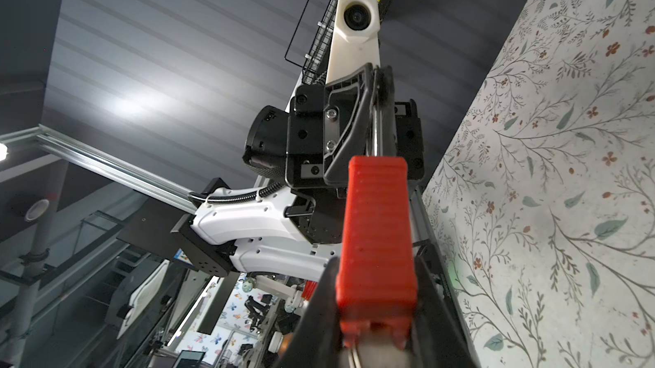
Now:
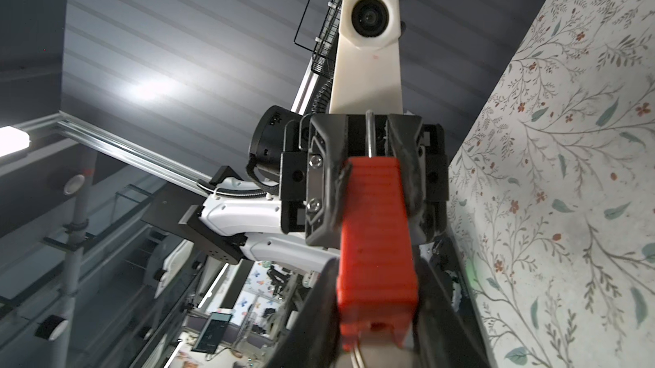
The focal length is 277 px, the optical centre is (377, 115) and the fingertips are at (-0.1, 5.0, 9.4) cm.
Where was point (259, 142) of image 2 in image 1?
[255, 136]
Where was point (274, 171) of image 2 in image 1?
[267, 163]
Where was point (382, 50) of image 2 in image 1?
[366, 43]
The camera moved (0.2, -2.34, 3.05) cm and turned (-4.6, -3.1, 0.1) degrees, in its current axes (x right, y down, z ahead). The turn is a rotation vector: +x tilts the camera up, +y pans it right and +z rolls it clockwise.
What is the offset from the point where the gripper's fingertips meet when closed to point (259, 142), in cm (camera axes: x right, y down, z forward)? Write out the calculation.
In image 1: (255, 136)
Lens distortion: small
Without the rotation = (255, 136) rotated by (4.6, 3.1, -0.1) degrees = (273, 114)
Parallax in y = 114 - 142 = -28 px
Pixels from centre = 114 - 115 = -1 px
Depth = (focal length × move down - pixels from centre × move ahead) / parallax = (277 × (-2.34) - (-1) × 3.05) / (-28) = (-648.18 - (-3.05)) / (-28) = -645.13 / (-28) = 23.0 cm
Right of the camera ≈ -9.8 cm
Down from the camera ≈ 2.0 cm
Offset = (right, down, depth) - fingertips = (-9.8, 2.0, 23.0) - (-0.1, 5.0, 9.4) = (-9.7, -3.0, 13.6) cm
Between the fingers? no
